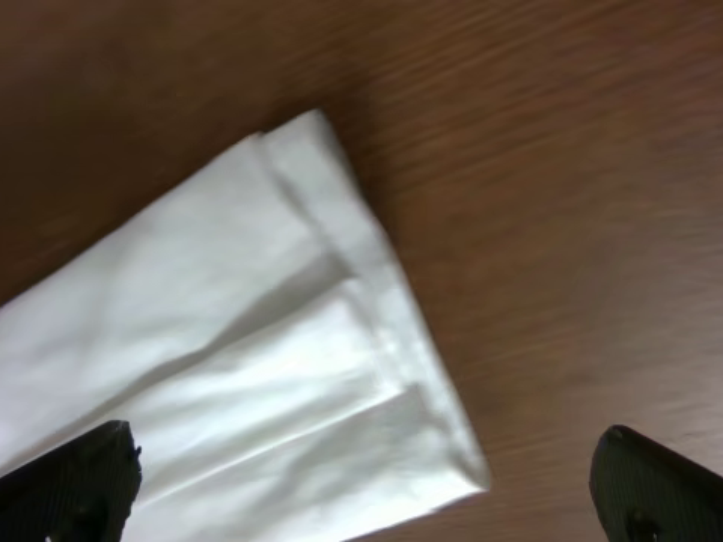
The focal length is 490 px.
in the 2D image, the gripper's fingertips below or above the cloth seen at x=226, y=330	below
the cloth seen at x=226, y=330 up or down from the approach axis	down
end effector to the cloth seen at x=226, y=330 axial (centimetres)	10
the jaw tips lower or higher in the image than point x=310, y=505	higher
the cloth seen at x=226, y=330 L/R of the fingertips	left
